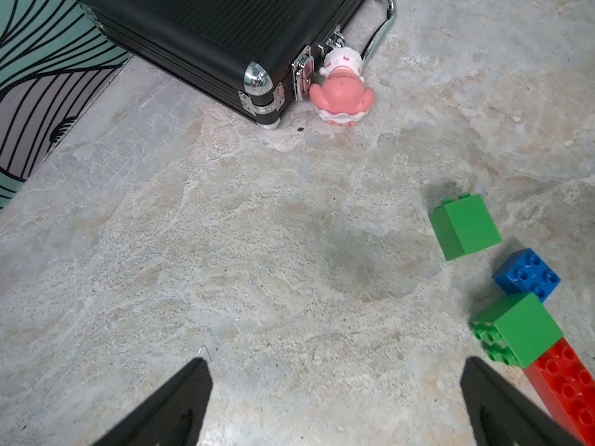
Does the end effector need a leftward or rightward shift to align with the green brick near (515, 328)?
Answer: right
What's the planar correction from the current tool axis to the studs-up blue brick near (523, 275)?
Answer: right by 145 mm, then down by 44 mm
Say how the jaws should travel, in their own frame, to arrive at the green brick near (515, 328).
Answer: right by 124 mm, then down by 61 mm, then forward by 68 mm
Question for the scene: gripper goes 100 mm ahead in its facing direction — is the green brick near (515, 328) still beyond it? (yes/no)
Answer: no
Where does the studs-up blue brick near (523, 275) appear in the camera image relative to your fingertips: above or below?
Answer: above
